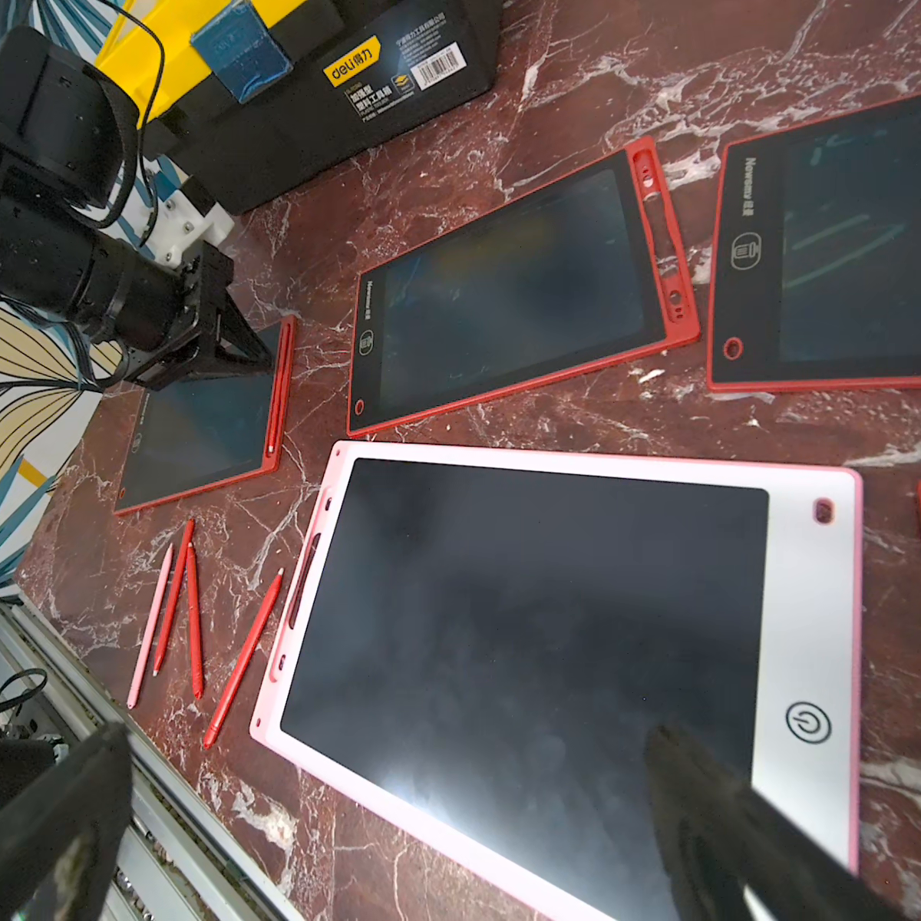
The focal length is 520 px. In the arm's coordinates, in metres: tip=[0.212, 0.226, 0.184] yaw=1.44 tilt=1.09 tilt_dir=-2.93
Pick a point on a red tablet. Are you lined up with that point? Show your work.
Red tablet: at (543, 292)
Going straight down, the gripper lands at: (602, 763)
Error right in the image ≈ 0.014 m, ignoring height (the point only appears left of the landing spot because of the viewpoint)
Error up in the image ≈ 0.239 m
Image right, in the arm's axes = (cos(yaw), sin(yaw)) = (cos(1.44), sin(1.44)) = (0.130, 0.991)
Image up, in the arm's axes = (-sin(yaw), cos(yaw)) = (-0.991, 0.130)
Move = error right × image right + error up × image up = 0.014 × (0.130, 0.991) + 0.239 × (-0.991, 0.130) = (-0.235, 0.045) m
New position = tip + move = (0.212, 0.226) + (-0.235, 0.045) = (-0.023, 0.271) m
Length of the move = √((-0.235)² + 0.045²) = 0.239 m
Lined up (within 0.02 m)? 0.239 ≥ 0.02, so no
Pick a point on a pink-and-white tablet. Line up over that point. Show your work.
Pink-and-white tablet: at (532, 602)
Going straight down, the gripper lands at: (602, 763)
Error right in the image ≈ -0.020 m
Error up in the image ≈ 0.065 m
Image right, in the arm's axes = (cos(yaw), sin(yaw)) = (cos(1.44), sin(1.44)) = (0.130, 0.991)
Image up, in the arm's axes = (-sin(yaw), cos(yaw)) = (-0.991, 0.130)
Move = error right × image right + error up × image up = -0.020 × (0.130, 0.991) + 0.065 × (-0.991, 0.130) = (-0.067, -0.011) m
New position = tip + move = (0.212, 0.226) + (-0.067, -0.011) = (0.145, 0.215) m
Length of the move = √((-0.067)² + (-0.011)²) = 0.068 m
Lined up already (within 0.02 m)? 0.068 ≥ 0.02, so no
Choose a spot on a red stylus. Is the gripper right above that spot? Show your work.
Red stylus: at (251, 644)
Going straight down, the gripper lands at: (602, 763)
Error right in the image ≈ -0.217 m
Error up in the image ≈ 0.066 m
Image right, in the arm's axes = (cos(yaw), sin(yaw)) = (cos(1.44), sin(1.44)) = (0.130, 0.991)
Image up, in the arm's axes = (-sin(yaw), cos(yaw)) = (-0.991, 0.130)
Move = error right × image right + error up × image up = -0.217 × (0.130, 0.991) + 0.066 × (-0.991, 0.130) = (-0.094, -0.206) m
New position = tip + move = (0.212, 0.226) + (-0.094, -0.206) = (0.118, 0.020) m
Length of the move = √((-0.094)² + (-0.206)²) = 0.226 m
Lined up (within 0.02 m)? 0.226 ≥ 0.02, so no
